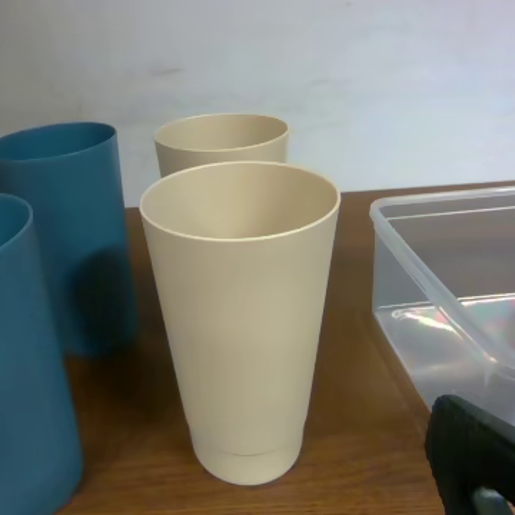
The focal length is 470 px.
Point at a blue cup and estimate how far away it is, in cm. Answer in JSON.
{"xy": [55, 162], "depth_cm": 28.2}
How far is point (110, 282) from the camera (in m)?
0.347
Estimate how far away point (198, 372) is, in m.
0.224
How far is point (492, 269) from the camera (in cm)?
39.4
